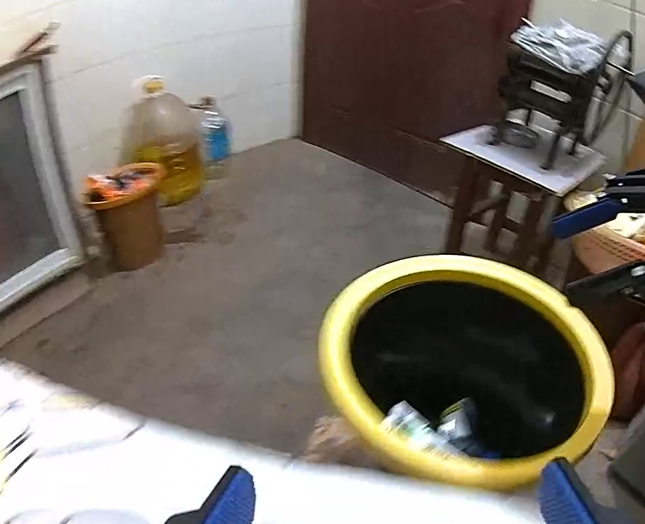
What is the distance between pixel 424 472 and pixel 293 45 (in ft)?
6.719

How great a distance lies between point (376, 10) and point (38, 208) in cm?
132.9

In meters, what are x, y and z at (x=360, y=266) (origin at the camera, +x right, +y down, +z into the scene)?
(0.111, 0.013, 1.280)

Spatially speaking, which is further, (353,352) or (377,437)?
(353,352)

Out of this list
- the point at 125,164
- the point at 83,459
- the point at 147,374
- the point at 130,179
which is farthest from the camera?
the point at 125,164

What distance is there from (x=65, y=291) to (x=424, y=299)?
3.746 feet

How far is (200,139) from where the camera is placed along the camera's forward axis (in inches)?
66.68

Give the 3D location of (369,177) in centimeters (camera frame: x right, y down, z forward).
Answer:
(18.7, -35.7, 180.1)

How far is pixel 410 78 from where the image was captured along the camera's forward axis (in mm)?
1513

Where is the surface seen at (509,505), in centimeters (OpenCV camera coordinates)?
(10.4, 13.7, 20.2)

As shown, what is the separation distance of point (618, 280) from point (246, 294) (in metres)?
1.057

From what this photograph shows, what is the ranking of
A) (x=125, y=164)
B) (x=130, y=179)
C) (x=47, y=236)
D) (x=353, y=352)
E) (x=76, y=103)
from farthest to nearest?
(x=125, y=164) > (x=76, y=103) > (x=130, y=179) > (x=47, y=236) > (x=353, y=352)

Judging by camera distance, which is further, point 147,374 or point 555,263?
point 555,263

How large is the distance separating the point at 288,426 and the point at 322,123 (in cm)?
153.1

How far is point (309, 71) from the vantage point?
6.345ft

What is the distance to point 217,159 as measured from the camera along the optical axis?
1.801 metres

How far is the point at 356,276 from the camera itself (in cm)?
124.3

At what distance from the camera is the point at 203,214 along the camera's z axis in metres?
1.565

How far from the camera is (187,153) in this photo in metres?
1.608

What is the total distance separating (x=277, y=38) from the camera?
6.037ft

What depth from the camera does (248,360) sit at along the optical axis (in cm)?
98.9

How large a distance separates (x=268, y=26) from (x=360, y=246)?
118.4 cm
